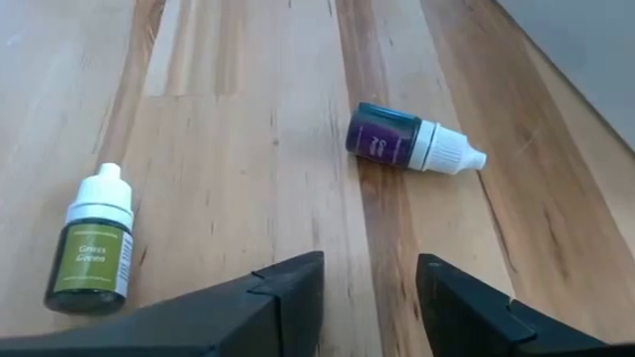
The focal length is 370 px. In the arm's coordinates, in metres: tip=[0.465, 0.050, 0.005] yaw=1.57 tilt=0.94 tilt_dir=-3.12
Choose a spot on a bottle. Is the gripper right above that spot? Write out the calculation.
Bottle: pixel (92, 258)
Going straight down, the gripper lands at: (373, 281)
Error right in the picture ≈ -0.082 m
Error up in the picture ≈ -0.001 m
Picture right, in the arm's axes = (cos(yaw), sin(yaw)) = (cos(1.57), sin(1.57)) = (0.001, 1.000)
Picture up, in the arm's axes = (-sin(yaw), cos(yaw)) = (-1.000, 0.001)
Move = error right · picture right + error up · picture up = -0.082 · (0.001, 1.000) + (-0.001) · (-1.000, 0.001) = (0.001, -0.082) m
Goal = tip + move = (0.465, 0.050) + (0.001, -0.082) = (0.466, -0.032) m
Distance to move = √(0.001² + (-0.082)²) = 0.082 m
Lined up (within 0.02 m)? 0.082 ≥ 0.02, so no
